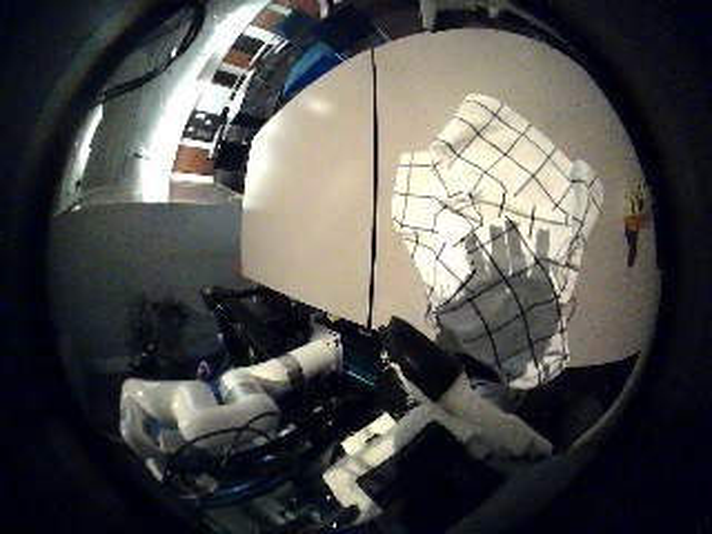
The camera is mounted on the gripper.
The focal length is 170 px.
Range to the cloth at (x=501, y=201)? 173 millimetres
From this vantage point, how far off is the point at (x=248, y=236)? 746 millimetres
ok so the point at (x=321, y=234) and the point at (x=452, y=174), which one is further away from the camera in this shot The point at (x=321, y=234)
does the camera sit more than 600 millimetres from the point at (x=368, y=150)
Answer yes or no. No
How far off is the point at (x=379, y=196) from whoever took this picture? 304 millimetres
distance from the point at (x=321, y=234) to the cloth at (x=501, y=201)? 364 millimetres
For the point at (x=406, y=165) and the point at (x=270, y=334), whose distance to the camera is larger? The point at (x=270, y=334)
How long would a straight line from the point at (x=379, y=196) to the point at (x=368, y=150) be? 110 millimetres
